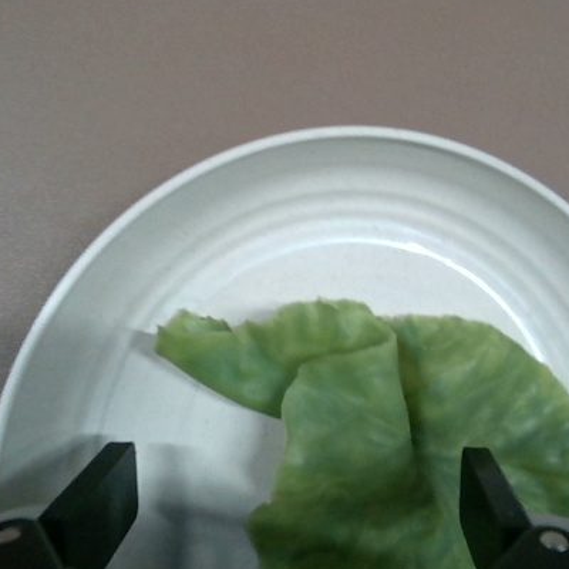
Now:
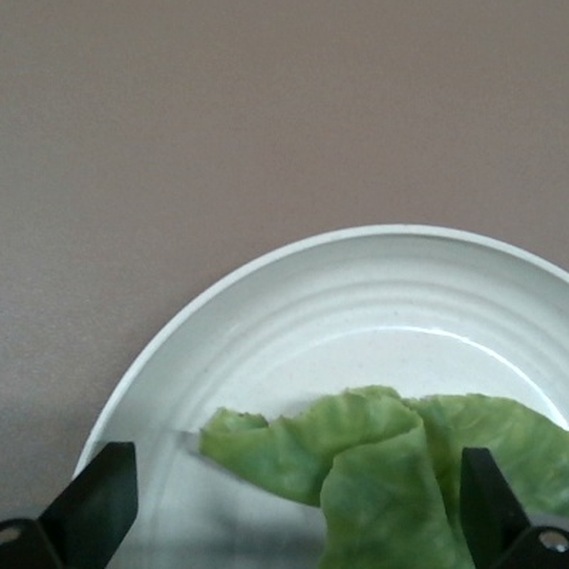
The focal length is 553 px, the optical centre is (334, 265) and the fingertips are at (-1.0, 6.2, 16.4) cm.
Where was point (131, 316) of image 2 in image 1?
[88, 206]
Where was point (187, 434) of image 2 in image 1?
[142, 334]
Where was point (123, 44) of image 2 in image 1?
out of view
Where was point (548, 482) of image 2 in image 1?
[515, 411]
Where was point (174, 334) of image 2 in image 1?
[134, 225]
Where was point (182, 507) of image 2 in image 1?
[134, 407]
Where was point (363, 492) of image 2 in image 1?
[327, 405]
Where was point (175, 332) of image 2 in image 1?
[136, 221]
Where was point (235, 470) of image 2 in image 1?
[192, 373]
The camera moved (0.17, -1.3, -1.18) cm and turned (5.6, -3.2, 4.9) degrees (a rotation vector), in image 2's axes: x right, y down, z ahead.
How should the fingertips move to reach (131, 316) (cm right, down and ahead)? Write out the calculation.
Match in image 1: (88, 206)
Lens distortion: small
With the camera's turn undone = (88, 206) rotated by (-5.6, 3.2, -4.9) degrees = (123, 280)
Disparity in y = 280 - 316 = -36 px
Pixels from centre = 280 - 265 = 15 px
Depth = (focal length * move down - pixels from centre * move ahead) / disparity = (553 * (-1.3) - 15 * (-1.18)) / (-36) = (-718.9 - (-17.7)) / (-36) = -701.2 / (-36) = 19.5 cm
Right of the camera = (x - centre x) * depth / focal length = (131 - 334) * 19.5 / 553 = -7.2 cm
Down from the camera = (y - centre y) * depth / focal length = (316 - 265) * 19.5 / 553 = 1.8 cm
Offset = (right, down, depth) - fingertips = (-7.2, 1.8, 19.5) - (-1.0, 6.2, 16.4) = (-6.2, -4.4, 3.1) cm
Is that point where the fingertips would close? no
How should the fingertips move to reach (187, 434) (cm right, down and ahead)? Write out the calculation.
Match in image 1: (142, 334)
Lens distortion: small
With the camera's turn undone = (142, 334) rotated by (-5.6, 3.2, -4.9) degrees = (182, 403)
Disparity in y = 403 - 434 = -31 px
Pixels from centre = 403 - 265 = 138 px
Depth = (focal length * move down - pixels from centre * move ahead) / disparity = (553 * (-1.3) - 138 * (-1.18)) / (-31) = (-718.9 - (-162.84)) / (-31) = -556.06 / (-31) = 17.9 cm
Right of the camera = (x - centre x) * depth / focal length = (187 - 334) * 17.9 / 553 = -4.8 cm
Down from the camera = (y - centre y) * depth / focal length = (434 - 265) * 17.9 / 553 = 5.5 cm
Offset = (right, down, depth) - fingertips = (-4.8, 5.5, 17.9) - (-1.0, 6.2, 16.4) = (-3.8, -0.7, 1.5) cm
Is that point where the fingertips would close? no
